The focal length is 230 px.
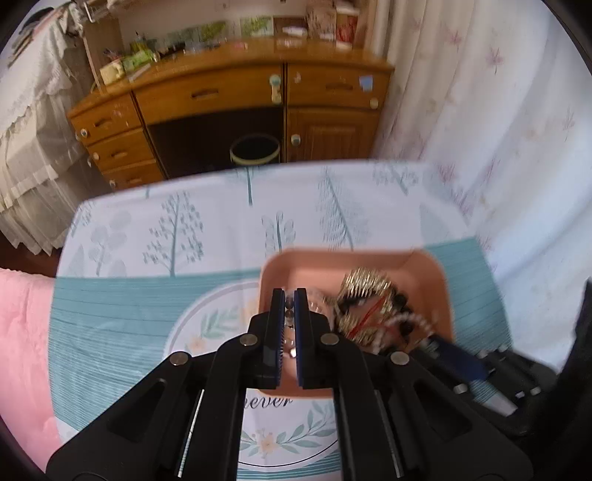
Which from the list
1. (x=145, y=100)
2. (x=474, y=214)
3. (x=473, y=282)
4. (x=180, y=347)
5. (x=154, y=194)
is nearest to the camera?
(x=180, y=347)

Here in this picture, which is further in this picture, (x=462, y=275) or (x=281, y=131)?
(x=281, y=131)

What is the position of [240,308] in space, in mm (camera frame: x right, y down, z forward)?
(-50, 74, 217)

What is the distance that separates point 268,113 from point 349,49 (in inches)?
16.73

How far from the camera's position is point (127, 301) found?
211 mm

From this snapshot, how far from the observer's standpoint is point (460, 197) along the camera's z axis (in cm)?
42.6

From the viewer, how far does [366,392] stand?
4.9 centimetres

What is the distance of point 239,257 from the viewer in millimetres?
248

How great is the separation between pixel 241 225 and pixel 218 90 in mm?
555

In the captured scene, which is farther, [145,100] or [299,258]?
[145,100]

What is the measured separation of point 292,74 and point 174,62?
43.6cm

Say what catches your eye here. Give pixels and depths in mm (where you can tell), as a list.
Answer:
- wooden desk [229, 93]: 591 mm
- bin [254, 148]: 789 mm
- pink cloth [22, 340]
- thin chain [288, 326]
- tray [296, 263]: 224 mm

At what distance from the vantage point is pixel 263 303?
0.182 metres

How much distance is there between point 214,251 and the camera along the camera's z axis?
0.821 ft

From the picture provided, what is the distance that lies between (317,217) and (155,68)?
0.822 metres

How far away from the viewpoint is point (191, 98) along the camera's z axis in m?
0.580

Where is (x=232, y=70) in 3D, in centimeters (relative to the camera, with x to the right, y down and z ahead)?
(-17.1, -48.3, 52.7)

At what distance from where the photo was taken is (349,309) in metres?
0.207
